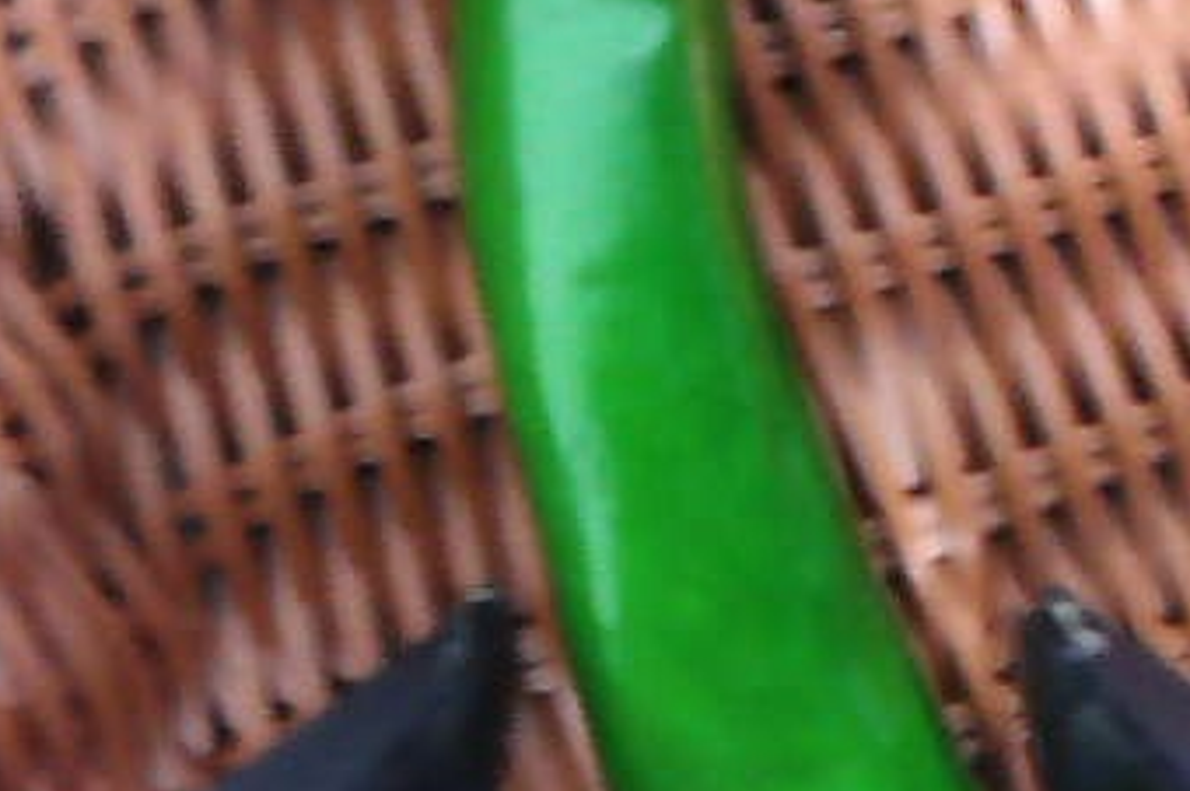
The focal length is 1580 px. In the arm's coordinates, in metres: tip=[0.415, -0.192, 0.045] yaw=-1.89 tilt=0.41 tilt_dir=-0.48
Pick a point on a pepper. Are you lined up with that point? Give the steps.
Pepper: at (680, 393)
Going straight down, the gripper lands at: (784, 705)
Offset right in the picture ≈ -0.008 m
Offset up in the picture ≈ 0.025 m
Picture right, in the arm's axes = (cos(yaw), sin(yaw)) = (cos(-1.89), sin(-1.89)) = (-0.314, -0.949)
Picture up, in the arm's axes = (-sin(yaw), cos(yaw)) = (0.949, -0.314)
Move = offset right × picture right + offset up × picture up = -0.008 × (-0.314, -0.949) + 0.025 × (0.949, -0.314) = (0.026, 0.000) m
Goal = tip + move = (0.415, -0.192) + (0.026, 0.000) = (0.441, -0.192) m
Distance to move = √(0.026² + 0.000²) = 0.026 m
Lined up (within 0.02 m)? 0.026 ≥ 0.02, so no
